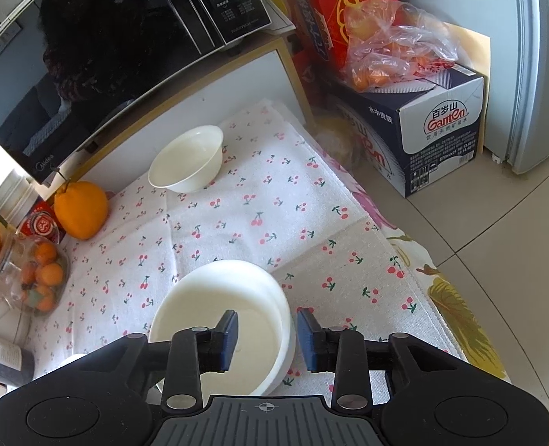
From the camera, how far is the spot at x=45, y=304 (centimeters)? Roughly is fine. 34 centimeters or so.
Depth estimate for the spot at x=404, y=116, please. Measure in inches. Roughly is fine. Somewhere near 18 inches.
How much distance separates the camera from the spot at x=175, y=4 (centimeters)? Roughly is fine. The spot at x=175, y=4 sits about 30 centimeters away.
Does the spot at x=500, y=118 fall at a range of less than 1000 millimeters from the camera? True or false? True.
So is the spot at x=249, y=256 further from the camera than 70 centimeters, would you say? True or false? False.
